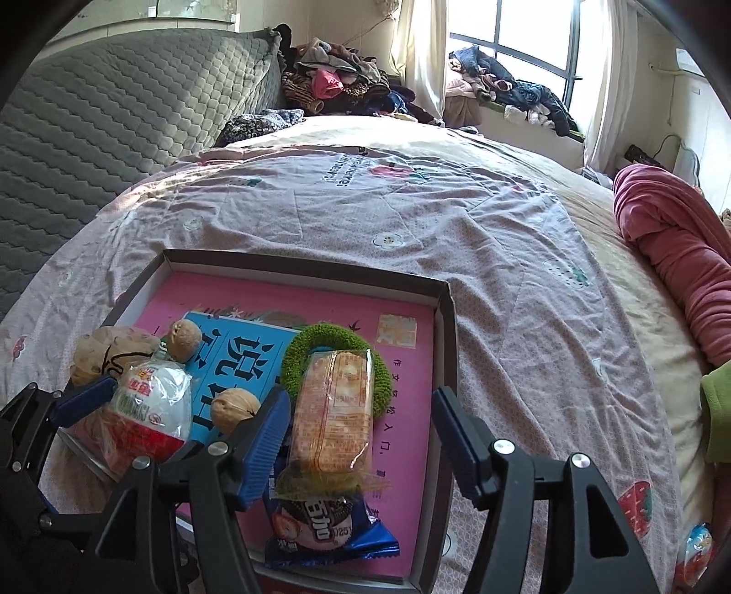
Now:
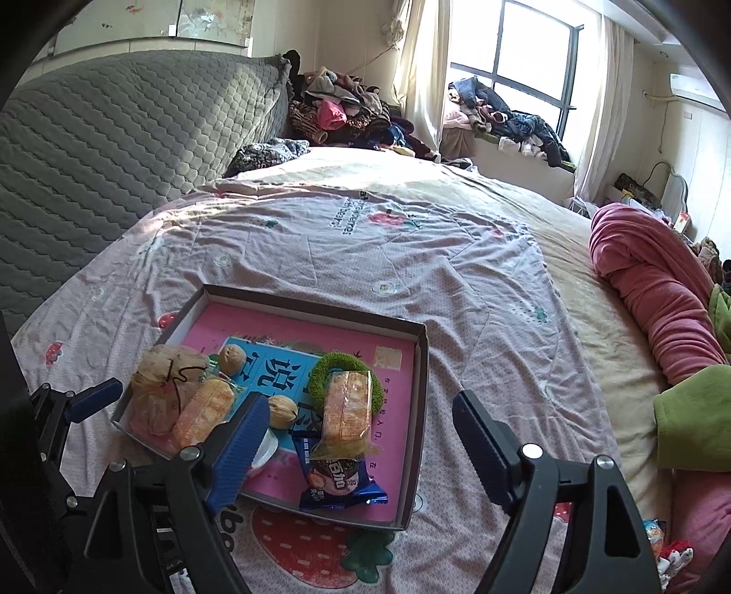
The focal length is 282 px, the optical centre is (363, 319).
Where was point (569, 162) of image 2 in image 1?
[577, 132]
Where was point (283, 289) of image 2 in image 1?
[258, 246]
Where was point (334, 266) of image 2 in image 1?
[324, 218]
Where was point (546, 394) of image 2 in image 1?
[601, 375]
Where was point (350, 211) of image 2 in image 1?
[346, 165]
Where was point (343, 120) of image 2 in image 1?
[339, 88]
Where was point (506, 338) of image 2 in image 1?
[549, 302]
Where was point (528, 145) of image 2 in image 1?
[535, 114]
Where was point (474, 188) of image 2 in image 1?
[484, 150]
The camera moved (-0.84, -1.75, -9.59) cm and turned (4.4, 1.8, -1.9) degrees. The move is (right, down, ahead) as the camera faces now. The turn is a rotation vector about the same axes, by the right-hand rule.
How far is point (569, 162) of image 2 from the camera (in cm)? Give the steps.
In image 1: (577, 132)
Lens distortion: too large to triangulate
Depth by eye: about 184.3 cm
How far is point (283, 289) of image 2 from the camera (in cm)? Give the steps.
In image 1: (258, 246)
Lens distortion: too large to triangulate
Depth by eye: about 37.3 cm
